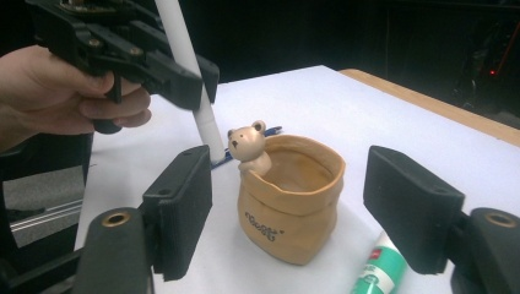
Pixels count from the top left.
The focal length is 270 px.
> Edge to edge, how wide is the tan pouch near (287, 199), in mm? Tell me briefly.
74 mm wide.
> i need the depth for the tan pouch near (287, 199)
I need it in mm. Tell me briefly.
Looks like 173 mm.
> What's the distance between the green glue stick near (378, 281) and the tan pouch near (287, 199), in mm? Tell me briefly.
It comes to 80 mm.
